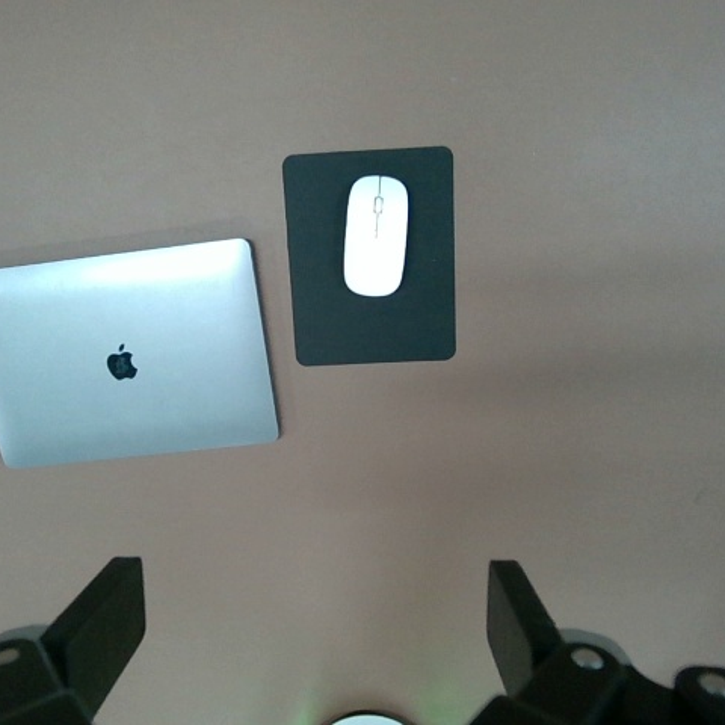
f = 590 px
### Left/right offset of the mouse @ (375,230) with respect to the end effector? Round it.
3 cm right

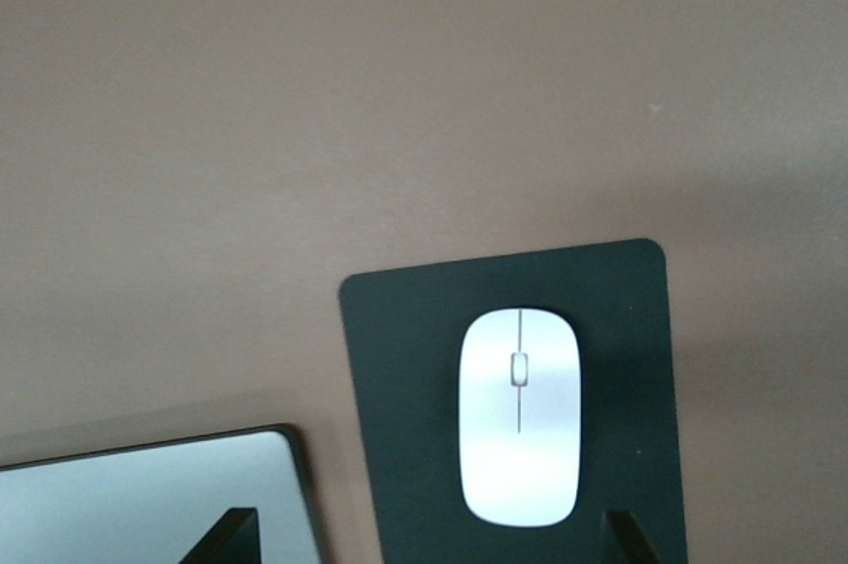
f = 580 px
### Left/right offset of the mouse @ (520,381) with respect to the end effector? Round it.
4 cm right

